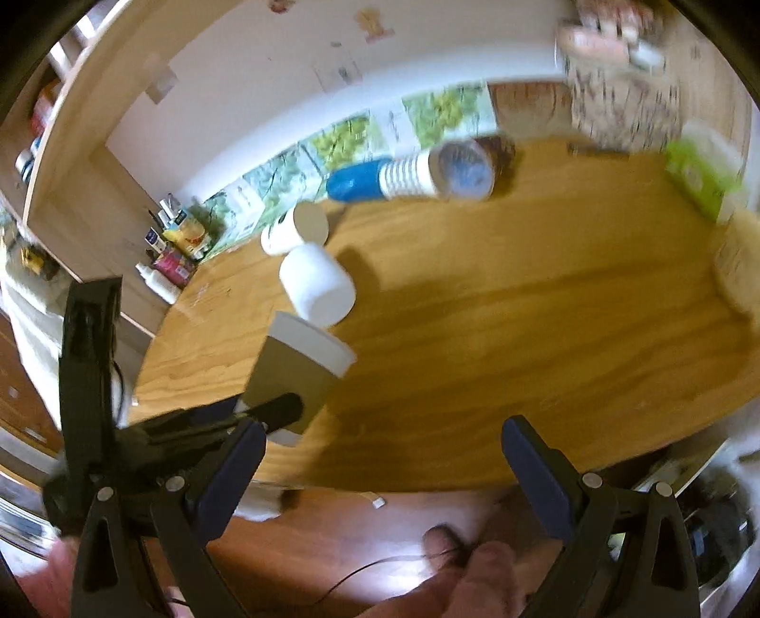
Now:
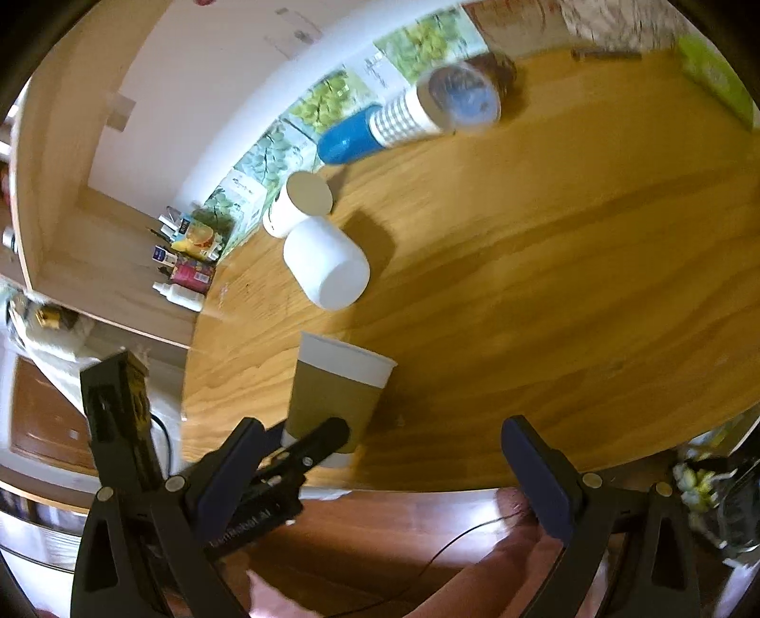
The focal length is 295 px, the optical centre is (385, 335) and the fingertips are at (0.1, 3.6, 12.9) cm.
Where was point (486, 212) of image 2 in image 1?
[462, 270]
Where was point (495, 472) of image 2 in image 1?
[440, 479]
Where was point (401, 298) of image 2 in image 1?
[378, 327]
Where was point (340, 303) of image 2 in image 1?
[323, 322]
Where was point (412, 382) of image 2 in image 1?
[375, 397]
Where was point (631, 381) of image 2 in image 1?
[562, 413]
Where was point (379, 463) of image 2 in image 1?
[335, 463]
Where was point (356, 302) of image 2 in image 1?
[336, 324]
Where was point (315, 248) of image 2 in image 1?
[312, 270]
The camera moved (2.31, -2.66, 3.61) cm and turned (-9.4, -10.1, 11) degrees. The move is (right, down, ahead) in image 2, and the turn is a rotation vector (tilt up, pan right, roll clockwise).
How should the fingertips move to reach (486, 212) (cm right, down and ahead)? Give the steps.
In image 1: (462, 270)
Lens distortion: too large to triangulate
Estimated depth: about 21.8 cm
Right of the camera: about 8.3 cm
Down from the camera: about -10.2 cm
Offset = (right, down, depth) - fingertips = (8.3, -10.2, 21.8) - (0.1, 3.6, 12.9) = (8.2, -13.8, 8.9) cm
Between the fingers? no
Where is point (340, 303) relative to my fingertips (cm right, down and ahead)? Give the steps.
In image 1: (323, 322)
Lens distortion: small
With the camera's turn undone = (323, 322) rotated by (9.4, 10.1, -11) degrees = (369, 281)
Parallax in x = 369 - 340 = 29 px
Pixels from centre = 369 - 385 = -16 px
Depth = (focal length * move right - pixels from centre * move ahead) / parallax = (295 * 2.31 - (-16) * 3.61) / 29 = (681.45 - (-57.76)) / 29 = 739.21 / 29 = 25.5 cm
Right of the camera = (x - centre x) * depth / focal length = (340 - 385) * 25.5 / 295 = -3.9 cm
Down from the camera = (y - centre y) * depth / focal length = (303 - 335) * 25.5 / 295 = -2.8 cm
Offset = (right, down, depth) - fingertips = (-3.9, -2.8, 25.5) - (0.1, 3.6, 12.9) = (-4.0, -6.4, 12.6) cm
Between the fingers? no
